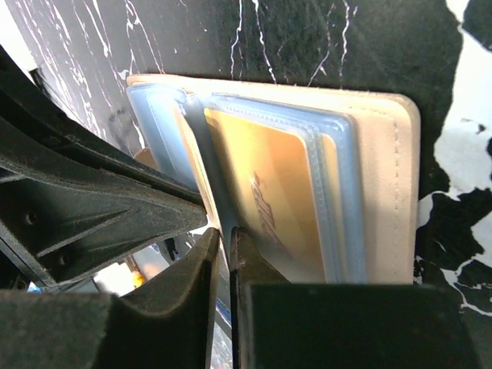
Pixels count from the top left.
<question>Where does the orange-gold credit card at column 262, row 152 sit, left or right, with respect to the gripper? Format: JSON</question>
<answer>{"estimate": "right"}</answer>
